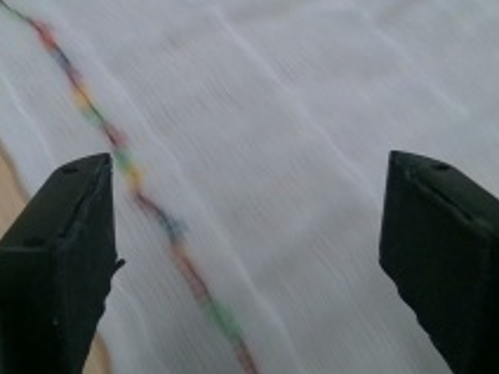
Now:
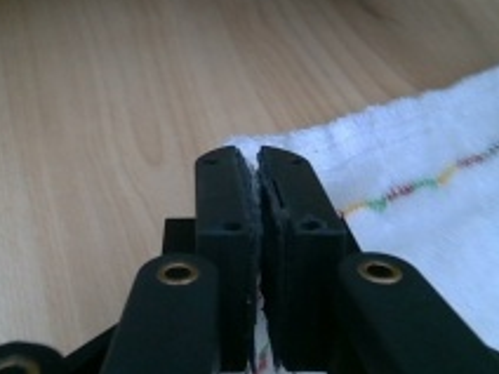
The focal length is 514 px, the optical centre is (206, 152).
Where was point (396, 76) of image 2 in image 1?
out of view
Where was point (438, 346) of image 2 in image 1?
on the gripper
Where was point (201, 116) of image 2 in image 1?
out of view
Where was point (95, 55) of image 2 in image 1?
out of view
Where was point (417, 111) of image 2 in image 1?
out of view
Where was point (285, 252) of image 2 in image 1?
on the gripper
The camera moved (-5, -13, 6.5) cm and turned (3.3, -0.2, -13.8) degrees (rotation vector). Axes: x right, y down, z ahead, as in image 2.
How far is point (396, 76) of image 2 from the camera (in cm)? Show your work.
Match in image 1: out of view, so can't triangulate
Estimated depth ≈ 21.9 cm
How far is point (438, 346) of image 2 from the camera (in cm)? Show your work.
Match in image 1: it moves with the camera, so can't triangulate
Estimated depth ≈ 5.6 cm
